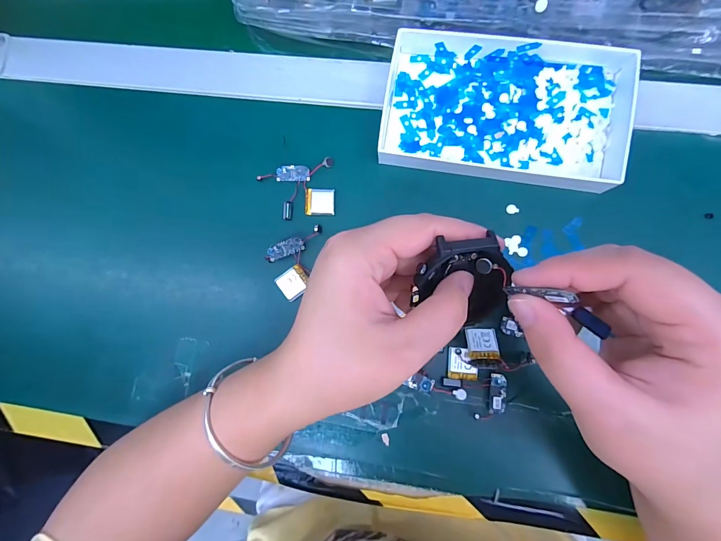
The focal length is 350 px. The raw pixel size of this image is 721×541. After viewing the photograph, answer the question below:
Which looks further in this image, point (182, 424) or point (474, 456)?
point (474, 456)

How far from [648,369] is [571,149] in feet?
0.655

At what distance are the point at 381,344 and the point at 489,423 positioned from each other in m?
0.160

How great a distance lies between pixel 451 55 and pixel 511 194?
122 millimetres

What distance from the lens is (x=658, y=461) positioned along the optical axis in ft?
0.453

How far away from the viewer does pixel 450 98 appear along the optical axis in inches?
11.24

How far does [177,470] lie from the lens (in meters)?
0.206

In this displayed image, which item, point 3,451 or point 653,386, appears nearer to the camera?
point 653,386

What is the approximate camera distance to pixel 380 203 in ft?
0.954

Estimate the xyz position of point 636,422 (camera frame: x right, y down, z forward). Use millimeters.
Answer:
(101, 56, 134)

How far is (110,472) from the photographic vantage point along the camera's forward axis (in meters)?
0.222

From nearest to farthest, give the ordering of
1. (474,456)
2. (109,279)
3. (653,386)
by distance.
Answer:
(653,386) < (474,456) < (109,279)

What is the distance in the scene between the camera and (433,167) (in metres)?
0.286

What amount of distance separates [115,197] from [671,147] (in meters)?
0.469

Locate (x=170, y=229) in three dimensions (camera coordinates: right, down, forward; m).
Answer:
(-0.168, -0.037, 0.309)

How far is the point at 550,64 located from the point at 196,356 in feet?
1.191

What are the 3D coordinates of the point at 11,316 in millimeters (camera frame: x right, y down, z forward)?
(-306, 40, 306)

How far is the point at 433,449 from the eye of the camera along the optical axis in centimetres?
26.7

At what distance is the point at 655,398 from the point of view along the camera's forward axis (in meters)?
0.132

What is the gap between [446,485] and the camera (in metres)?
0.264

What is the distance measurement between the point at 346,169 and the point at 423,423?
0.683 ft

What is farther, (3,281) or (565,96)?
(3,281)

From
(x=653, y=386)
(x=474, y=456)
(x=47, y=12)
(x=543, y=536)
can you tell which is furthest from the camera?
(x=47, y=12)
